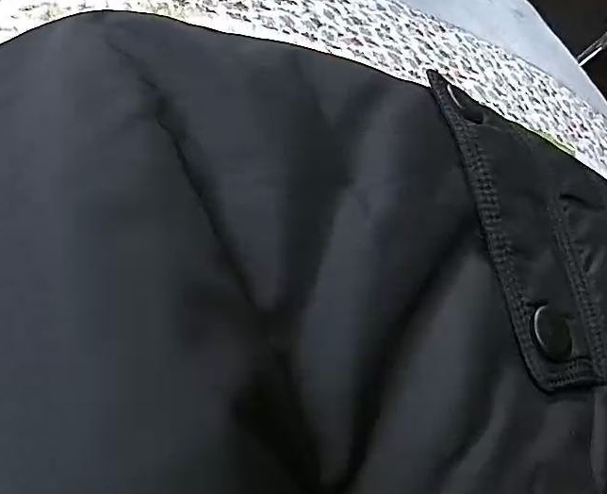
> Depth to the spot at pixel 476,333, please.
150 mm
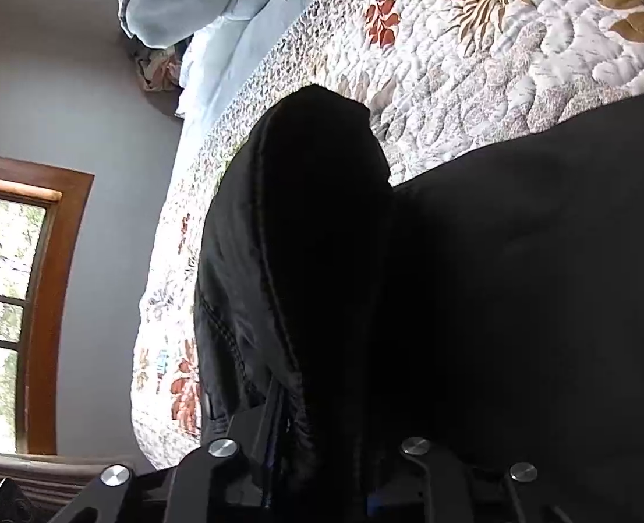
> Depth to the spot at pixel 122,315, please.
1402 mm
